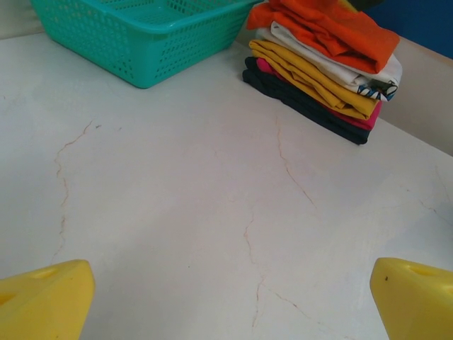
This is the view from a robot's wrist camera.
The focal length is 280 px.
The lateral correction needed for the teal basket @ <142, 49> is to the left.
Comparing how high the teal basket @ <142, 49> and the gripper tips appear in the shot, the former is higher.
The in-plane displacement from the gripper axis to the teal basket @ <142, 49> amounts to 10.6 centimeters to the left and 5.7 centimeters up.
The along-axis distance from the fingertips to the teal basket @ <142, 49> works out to 29.4 centimeters.
